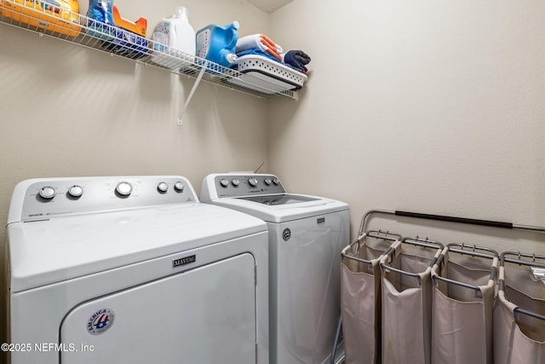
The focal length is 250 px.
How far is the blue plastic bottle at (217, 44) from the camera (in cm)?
156.2
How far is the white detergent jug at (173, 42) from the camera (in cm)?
143.5
